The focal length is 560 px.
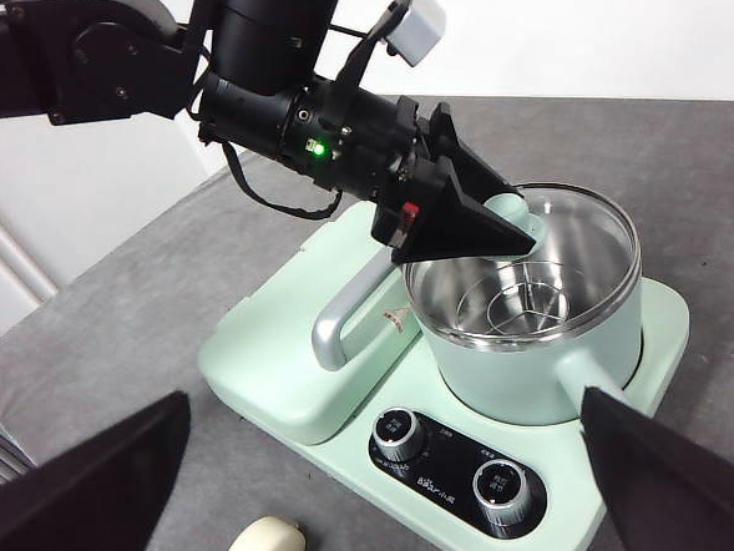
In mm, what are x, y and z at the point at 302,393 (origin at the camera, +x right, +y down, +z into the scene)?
(-49, 90, 429)

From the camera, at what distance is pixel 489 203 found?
36.2cm

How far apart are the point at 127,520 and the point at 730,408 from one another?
42.8cm

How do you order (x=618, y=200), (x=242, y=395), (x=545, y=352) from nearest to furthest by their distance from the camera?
(x=545, y=352) → (x=242, y=395) → (x=618, y=200)

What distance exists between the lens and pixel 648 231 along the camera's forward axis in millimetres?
551

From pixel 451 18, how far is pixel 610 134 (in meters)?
0.313

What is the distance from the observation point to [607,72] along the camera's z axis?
0.745 metres

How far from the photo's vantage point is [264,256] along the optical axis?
75.4cm

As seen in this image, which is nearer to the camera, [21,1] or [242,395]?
[21,1]

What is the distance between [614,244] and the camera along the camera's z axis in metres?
0.371

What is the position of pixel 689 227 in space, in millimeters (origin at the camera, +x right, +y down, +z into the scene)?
(312, -46, 536)

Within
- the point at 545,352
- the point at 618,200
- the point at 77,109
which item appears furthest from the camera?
the point at 618,200

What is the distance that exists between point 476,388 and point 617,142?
449 mm

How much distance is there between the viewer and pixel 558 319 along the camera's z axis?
377 mm

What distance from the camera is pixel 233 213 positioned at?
0.872 metres

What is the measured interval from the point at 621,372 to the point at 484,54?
63.0 centimetres

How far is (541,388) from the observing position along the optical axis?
1.141 ft

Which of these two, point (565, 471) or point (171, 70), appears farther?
point (565, 471)

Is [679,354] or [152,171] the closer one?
[679,354]

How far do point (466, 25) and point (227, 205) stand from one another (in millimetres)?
458

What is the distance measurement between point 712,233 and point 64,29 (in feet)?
1.759

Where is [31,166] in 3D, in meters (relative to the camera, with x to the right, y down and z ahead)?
(-0.801, -0.261, 1.377)

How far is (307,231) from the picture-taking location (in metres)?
0.764
